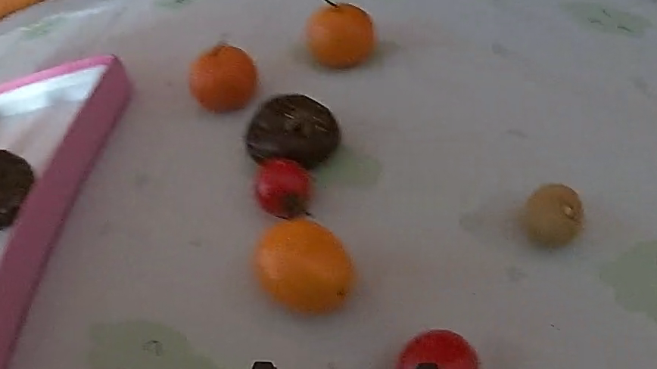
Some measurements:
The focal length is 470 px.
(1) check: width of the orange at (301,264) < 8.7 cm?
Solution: yes
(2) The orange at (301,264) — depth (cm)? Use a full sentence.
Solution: From where the picture was taken, the orange at (301,264) is about 16.8 cm away.
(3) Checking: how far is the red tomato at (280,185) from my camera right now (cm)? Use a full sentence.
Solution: The camera depth at the red tomato at (280,185) is 19.9 cm.
